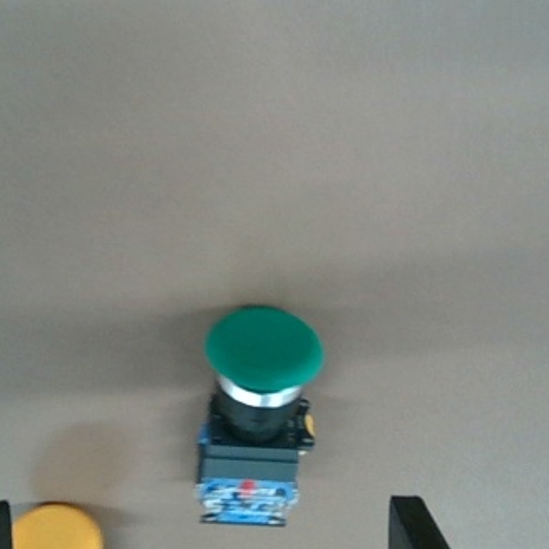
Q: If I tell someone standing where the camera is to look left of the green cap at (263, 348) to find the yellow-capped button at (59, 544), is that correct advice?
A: yes
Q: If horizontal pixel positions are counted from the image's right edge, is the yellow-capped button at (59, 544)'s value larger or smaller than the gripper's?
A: larger
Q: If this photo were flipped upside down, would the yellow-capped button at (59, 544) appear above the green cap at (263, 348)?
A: yes
